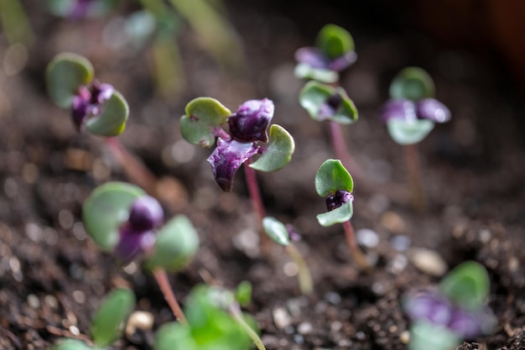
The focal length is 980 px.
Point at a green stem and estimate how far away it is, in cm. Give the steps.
Location: (415, 178)
Edges: (410, 144), (420, 211)
Size in pixels = sqrt((420 - 410)**2 + (211 - 144)**2) = 68 px
True size ~ 1.3 cm
Depth = focal length * true size / size in pixels = 980 * 1.3 / 68 = 18.7 cm
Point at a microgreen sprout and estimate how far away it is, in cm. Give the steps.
Location: (239, 141)
Edges: (190, 101), (276, 169)
Size in pixels = sqrt((276 - 190)**2 + (169 - 101)**2) = 110 px
True size ~ 1.6 cm
Depth = focal length * true size / size in pixels = 980 * 1.6 / 110 = 14.3 cm
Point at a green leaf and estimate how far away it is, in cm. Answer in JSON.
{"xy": [108, 211], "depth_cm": 14.7}
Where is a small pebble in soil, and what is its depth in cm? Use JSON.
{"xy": [428, 261], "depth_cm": 17.0}
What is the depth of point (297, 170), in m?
0.192
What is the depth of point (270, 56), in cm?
22.1
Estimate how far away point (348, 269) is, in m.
0.171
